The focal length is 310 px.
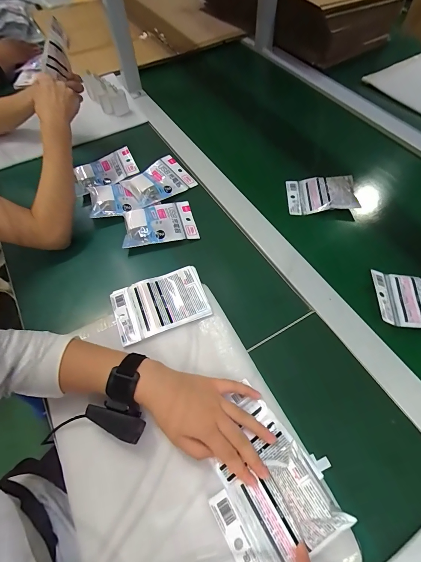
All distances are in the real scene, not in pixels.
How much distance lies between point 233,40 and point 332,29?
351mm

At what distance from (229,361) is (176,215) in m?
0.294

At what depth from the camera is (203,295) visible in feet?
1.613

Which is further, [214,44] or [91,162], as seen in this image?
[214,44]

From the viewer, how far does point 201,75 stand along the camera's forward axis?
1.011 metres

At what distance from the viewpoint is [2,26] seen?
3.415 feet

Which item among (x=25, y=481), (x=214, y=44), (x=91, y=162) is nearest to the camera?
(x=25, y=481)

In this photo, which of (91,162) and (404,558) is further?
(91,162)

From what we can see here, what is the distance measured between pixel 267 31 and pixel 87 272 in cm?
90.9

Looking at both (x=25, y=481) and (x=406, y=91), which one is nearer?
(x=25, y=481)

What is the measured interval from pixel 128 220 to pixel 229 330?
300 millimetres

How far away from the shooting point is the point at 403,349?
44.8 centimetres

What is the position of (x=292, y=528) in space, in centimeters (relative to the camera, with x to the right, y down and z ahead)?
(8.8, 26.6, 33.3)

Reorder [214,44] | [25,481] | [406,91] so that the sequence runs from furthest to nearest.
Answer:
1. [214,44]
2. [406,91]
3. [25,481]

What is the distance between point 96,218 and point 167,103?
722 mm

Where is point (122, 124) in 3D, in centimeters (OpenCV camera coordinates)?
(-22.7, -40.3, 80.1)

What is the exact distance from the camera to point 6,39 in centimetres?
102.7

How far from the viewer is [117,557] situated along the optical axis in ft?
1.199

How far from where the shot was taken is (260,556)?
1.056 ft

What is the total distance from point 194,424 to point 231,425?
4.6cm

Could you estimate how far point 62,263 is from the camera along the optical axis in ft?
2.027

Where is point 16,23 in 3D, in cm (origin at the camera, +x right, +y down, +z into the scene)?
(-65.3, -86.5, 104.1)

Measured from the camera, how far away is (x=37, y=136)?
67.5 centimetres
